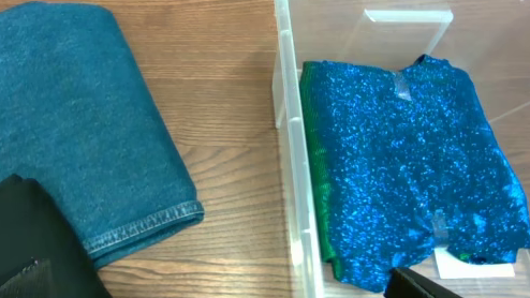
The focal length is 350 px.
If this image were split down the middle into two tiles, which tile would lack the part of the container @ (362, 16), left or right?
left

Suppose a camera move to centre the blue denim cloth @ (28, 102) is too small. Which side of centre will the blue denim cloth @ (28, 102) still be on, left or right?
left

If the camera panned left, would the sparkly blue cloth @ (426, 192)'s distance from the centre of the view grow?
yes

